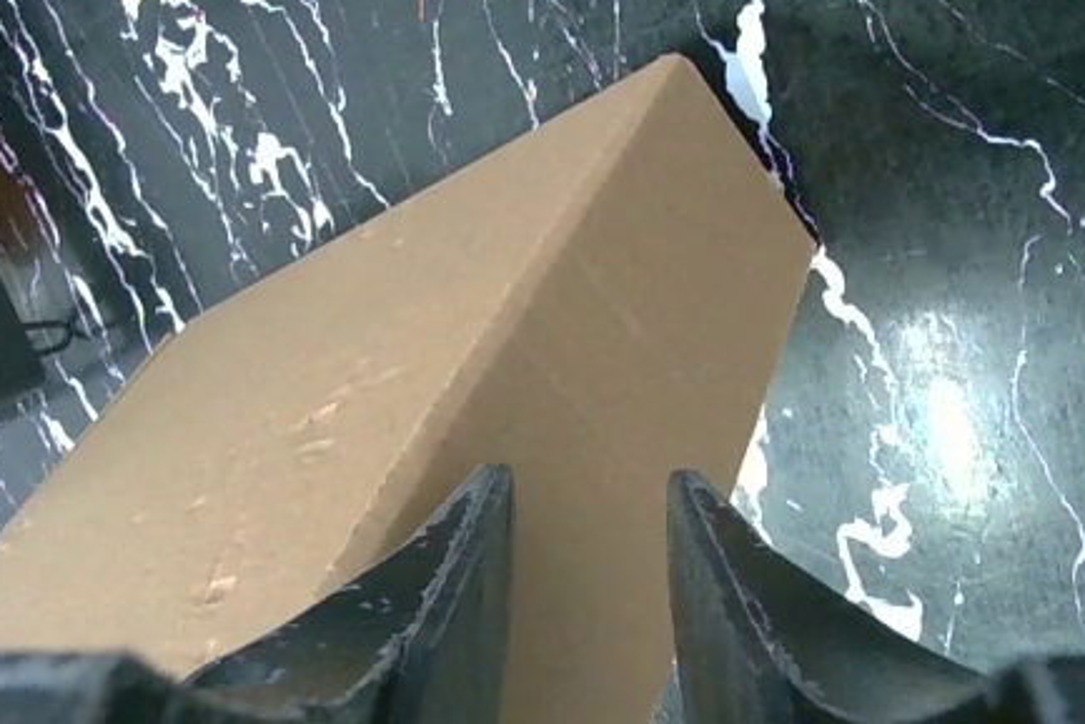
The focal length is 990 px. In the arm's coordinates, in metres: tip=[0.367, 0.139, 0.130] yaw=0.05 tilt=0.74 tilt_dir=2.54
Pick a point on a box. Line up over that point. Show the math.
Box: pixel (567, 316)
Where the gripper would land: (875, 261)
Offset right in the picture ≈ -0.023 m
Offset up in the picture ≈ 0.012 m, after correcting for the viewing angle (in raw pixels, the point is below the landing spot)
Picture right, in the arm's axes = (cos(yaw), sin(yaw)) = (cos(0.05), sin(0.05)) = (0.999, 0.050)
Picture up, in the arm's axes = (-sin(yaw), cos(yaw)) = (-0.050, 0.999)
Move = offset right * picture right + offset up * picture up = -0.023 * (0.999, 0.050) + 0.012 * (-0.050, 0.999) = (-0.024, 0.011) m
Target = tip + move = (0.367, 0.139) + (-0.024, 0.011) = (0.343, 0.150) m
Distance to move = sqrt((-0.024)^2 + 0.011^2) = 0.026 m
Lined up already (within 0.02 m)? 0.026 >= 0.02, so no
